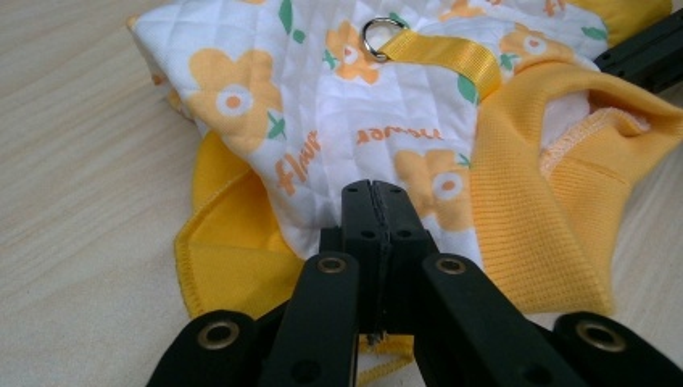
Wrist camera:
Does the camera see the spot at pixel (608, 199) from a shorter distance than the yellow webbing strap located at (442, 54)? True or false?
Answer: True.
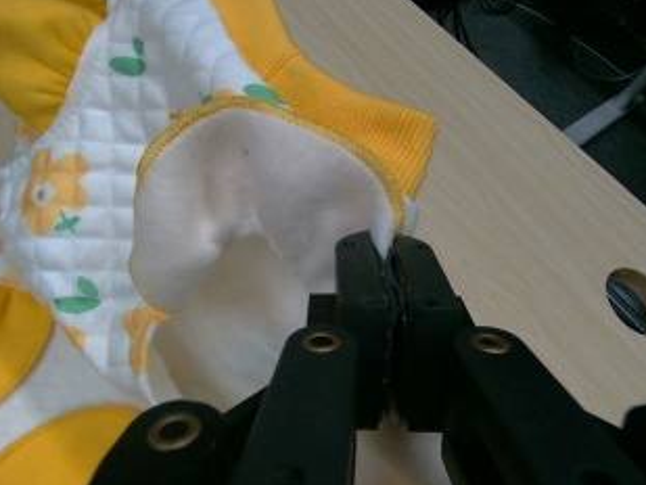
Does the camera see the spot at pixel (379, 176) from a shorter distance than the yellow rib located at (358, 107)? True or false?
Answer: True.
